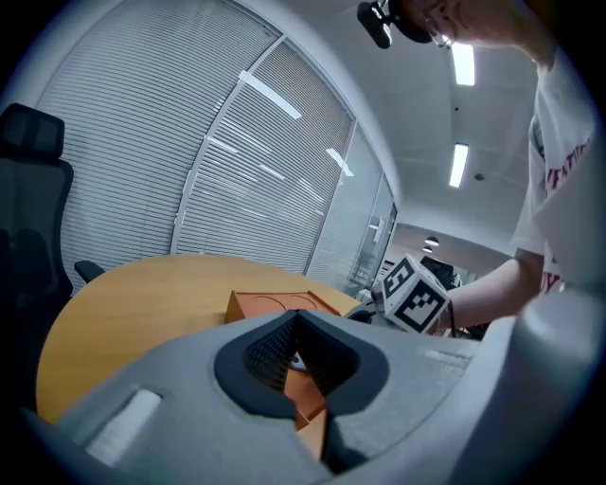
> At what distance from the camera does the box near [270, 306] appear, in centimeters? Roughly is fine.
30 cm
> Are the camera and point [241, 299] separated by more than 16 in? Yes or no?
no
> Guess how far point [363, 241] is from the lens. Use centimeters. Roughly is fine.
218 cm
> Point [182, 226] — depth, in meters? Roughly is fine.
0.60 m
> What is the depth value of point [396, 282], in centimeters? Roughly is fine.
16 cm
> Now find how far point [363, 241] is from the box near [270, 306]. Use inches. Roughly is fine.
85 in
